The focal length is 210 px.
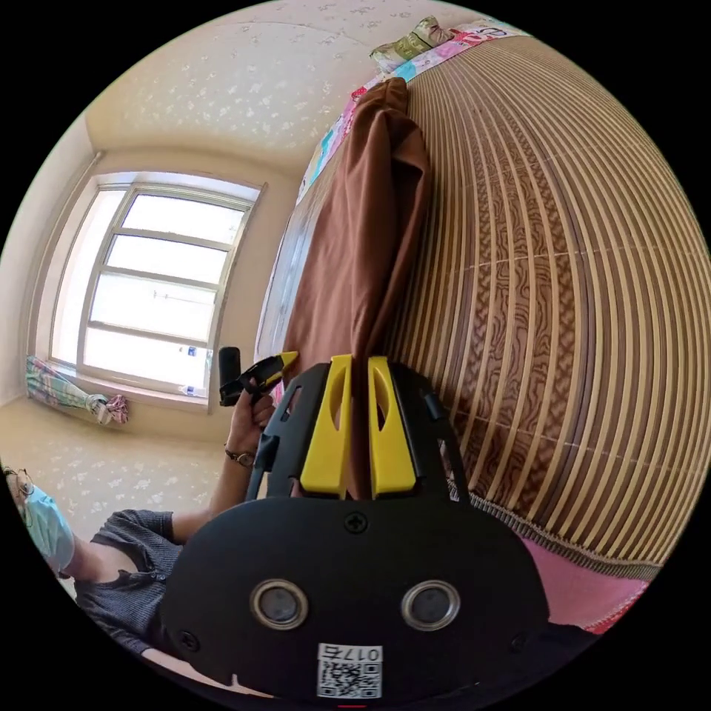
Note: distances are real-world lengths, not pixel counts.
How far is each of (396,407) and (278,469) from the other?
2.03 inches

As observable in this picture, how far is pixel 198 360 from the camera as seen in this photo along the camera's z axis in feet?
4.080

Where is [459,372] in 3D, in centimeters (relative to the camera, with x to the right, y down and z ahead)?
(6.2, 0.6, 11.2)

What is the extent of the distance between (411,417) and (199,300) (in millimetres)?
1711

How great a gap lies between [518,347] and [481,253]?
64 millimetres

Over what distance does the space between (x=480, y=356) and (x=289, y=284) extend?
0.617m

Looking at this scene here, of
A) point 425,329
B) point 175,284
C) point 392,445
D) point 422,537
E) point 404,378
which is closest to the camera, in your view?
point 422,537

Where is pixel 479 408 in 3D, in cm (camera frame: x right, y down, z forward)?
(6.8, 2.5, 9.8)

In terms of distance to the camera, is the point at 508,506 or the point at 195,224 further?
the point at 195,224

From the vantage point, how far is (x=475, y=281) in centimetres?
10.8

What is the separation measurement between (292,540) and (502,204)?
7.53 inches

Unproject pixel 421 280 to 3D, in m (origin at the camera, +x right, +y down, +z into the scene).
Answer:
(0.052, -0.061, 0.145)

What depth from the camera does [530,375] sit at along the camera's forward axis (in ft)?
0.260

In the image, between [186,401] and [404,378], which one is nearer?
[404,378]

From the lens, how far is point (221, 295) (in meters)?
1.225

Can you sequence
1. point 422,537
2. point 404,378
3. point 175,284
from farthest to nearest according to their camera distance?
point 175,284 > point 404,378 > point 422,537

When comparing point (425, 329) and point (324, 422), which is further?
point (425, 329)

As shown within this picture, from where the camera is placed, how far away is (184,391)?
3.922ft

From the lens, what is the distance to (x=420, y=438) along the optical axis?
2.81 inches

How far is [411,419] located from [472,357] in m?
0.059

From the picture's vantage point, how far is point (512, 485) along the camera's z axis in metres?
0.074

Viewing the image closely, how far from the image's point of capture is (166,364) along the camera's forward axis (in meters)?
1.153

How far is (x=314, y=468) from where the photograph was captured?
0.206 feet
